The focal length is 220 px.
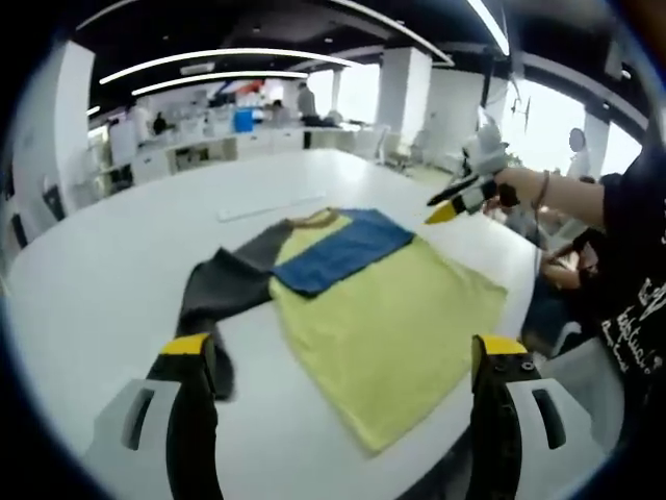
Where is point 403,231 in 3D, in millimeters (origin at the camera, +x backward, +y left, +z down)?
(-465, -134, -28)

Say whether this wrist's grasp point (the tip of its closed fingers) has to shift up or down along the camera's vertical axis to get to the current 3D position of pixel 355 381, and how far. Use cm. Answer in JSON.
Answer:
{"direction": "down", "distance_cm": 9.7}

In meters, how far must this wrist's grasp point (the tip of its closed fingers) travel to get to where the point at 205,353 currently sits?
0.075

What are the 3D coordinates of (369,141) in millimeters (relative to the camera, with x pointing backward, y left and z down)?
(-2533, -358, -1290)

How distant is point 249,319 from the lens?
0.259 m

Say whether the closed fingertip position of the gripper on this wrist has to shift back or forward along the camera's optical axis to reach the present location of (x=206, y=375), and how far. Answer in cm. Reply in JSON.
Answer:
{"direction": "back", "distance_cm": 5.5}

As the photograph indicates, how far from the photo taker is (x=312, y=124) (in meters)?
2.603

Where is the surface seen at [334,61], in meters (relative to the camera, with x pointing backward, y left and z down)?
(-4.444, 0.180, -4.908)

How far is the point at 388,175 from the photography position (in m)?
0.864

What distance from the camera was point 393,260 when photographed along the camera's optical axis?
0.387 meters

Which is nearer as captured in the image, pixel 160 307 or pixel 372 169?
pixel 160 307

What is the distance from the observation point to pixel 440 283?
1.128 ft

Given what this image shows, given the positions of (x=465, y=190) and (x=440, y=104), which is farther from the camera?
(x=440, y=104)

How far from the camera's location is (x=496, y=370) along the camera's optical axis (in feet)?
0.208

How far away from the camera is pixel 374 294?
0.318 metres

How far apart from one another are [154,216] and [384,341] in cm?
64.2

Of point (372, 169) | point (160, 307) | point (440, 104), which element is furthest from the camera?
point (440, 104)

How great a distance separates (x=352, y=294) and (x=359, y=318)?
0.044 meters

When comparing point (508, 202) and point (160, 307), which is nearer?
point (160, 307)

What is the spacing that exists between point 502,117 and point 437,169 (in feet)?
6.384

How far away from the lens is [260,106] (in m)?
4.704

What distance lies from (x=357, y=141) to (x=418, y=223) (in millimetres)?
2352

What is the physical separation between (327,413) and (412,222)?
46.1 cm

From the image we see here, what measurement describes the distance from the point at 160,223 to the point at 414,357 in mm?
616

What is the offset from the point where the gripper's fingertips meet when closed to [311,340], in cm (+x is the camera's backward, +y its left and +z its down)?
(-12.1, 3.3, 6.3)

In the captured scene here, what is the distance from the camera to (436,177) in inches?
152.01

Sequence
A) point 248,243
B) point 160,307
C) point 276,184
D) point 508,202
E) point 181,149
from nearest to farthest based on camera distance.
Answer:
point 160,307
point 508,202
point 248,243
point 276,184
point 181,149
